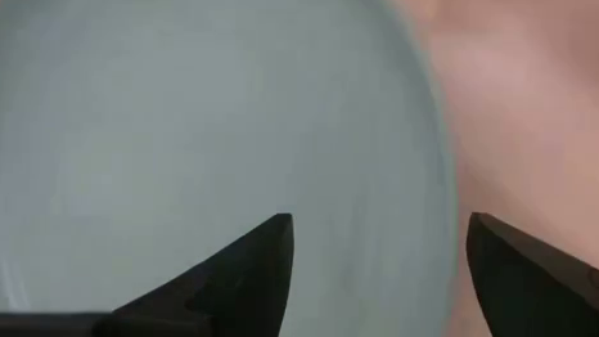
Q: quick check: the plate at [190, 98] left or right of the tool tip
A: left
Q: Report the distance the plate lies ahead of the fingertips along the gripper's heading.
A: 0.097 m
